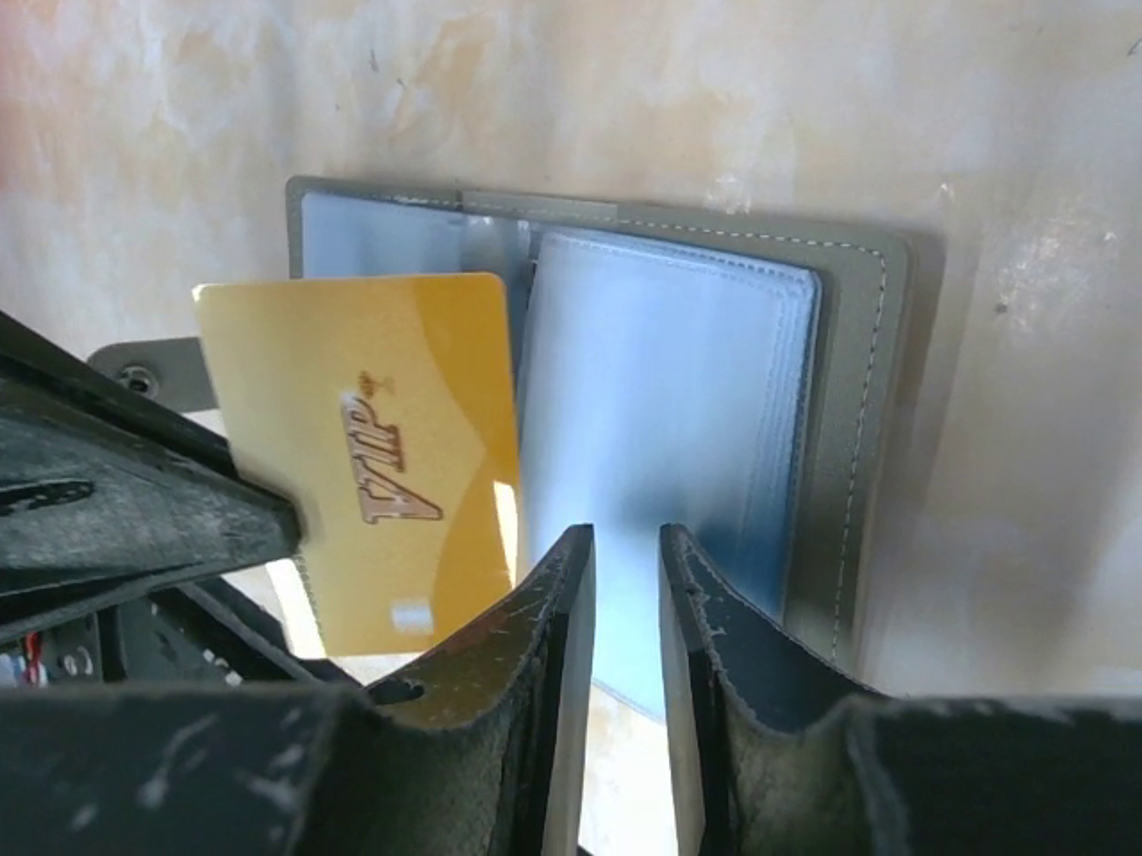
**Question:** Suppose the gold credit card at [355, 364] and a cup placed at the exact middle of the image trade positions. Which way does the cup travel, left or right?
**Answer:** Left.

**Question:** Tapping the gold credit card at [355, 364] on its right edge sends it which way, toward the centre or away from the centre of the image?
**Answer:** Away from the centre.

